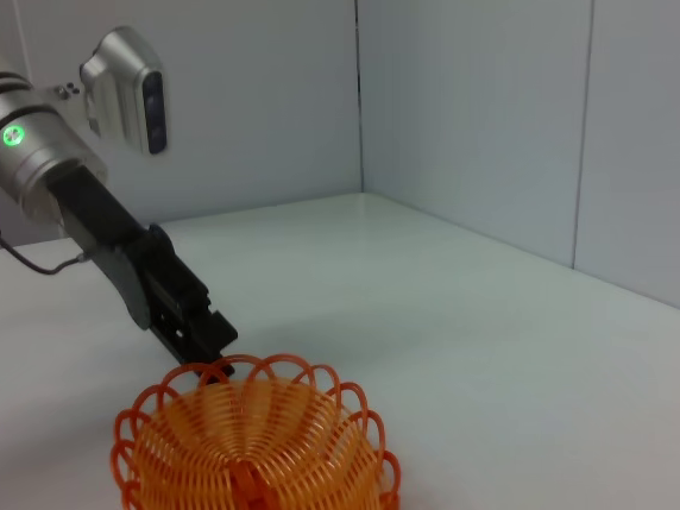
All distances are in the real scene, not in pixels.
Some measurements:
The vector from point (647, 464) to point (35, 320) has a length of 0.470 metres.
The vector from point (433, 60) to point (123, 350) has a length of 0.464 metres.
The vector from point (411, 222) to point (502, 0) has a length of 0.261 metres.
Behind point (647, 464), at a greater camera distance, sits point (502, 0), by 0.303 metres.
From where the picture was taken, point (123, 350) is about 0.535 metres away.
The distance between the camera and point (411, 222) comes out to 0.831 metres.
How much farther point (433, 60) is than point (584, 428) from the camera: 0.382 metres.
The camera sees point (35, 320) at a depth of 0.598 metres.
